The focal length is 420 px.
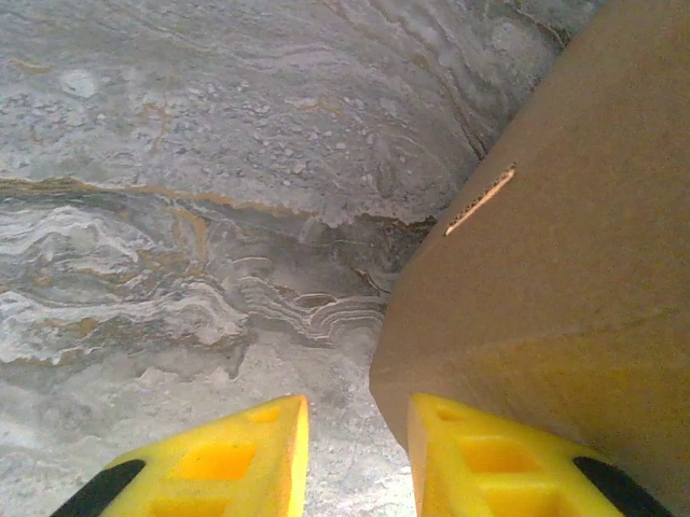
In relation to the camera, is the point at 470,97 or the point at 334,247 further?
the point at 470,97

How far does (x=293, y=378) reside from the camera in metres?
0.164

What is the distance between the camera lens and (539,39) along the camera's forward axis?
0.255 m

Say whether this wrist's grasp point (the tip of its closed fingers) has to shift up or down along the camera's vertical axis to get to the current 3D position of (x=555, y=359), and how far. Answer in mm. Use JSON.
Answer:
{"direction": "up", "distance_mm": 19}

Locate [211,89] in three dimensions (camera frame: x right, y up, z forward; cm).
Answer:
(-5.5, 6.7, 16.6)

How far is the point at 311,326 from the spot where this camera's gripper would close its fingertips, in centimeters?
7.9

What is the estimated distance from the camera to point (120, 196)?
0.482ft

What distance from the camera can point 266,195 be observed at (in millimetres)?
170

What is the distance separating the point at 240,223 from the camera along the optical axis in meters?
0.164

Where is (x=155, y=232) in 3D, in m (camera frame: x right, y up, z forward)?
(-0.069, 0.010, 0.150)

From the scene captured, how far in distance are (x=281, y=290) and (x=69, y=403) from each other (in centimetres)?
7.9

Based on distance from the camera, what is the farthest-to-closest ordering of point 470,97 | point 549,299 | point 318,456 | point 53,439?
point 470,97, point 318,456, point 53,439, point 549,299

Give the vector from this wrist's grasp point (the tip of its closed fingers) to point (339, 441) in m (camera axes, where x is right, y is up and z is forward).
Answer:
(-0.006, -0.038, 0.075)

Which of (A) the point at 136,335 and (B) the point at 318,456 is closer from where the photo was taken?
(A) the point at 136,335

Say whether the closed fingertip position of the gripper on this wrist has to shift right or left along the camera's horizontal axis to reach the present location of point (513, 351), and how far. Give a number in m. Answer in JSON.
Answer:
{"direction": "right", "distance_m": 0.029}

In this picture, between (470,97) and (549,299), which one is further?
(470,97)

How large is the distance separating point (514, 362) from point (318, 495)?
0.119 m

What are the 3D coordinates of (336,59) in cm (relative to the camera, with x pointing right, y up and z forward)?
(-0.6, 9.1, 19.2)

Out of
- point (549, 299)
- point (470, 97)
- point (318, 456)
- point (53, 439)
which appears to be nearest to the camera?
point (549, 299)

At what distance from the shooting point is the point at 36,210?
13.6 cm

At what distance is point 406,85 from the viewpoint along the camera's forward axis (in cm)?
20.7

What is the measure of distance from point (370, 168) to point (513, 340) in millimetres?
129

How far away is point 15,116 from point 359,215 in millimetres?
127

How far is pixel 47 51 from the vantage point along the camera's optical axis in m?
0.144

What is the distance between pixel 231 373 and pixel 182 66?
0.119m

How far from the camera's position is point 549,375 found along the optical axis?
70 mm

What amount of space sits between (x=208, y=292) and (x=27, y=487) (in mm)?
78
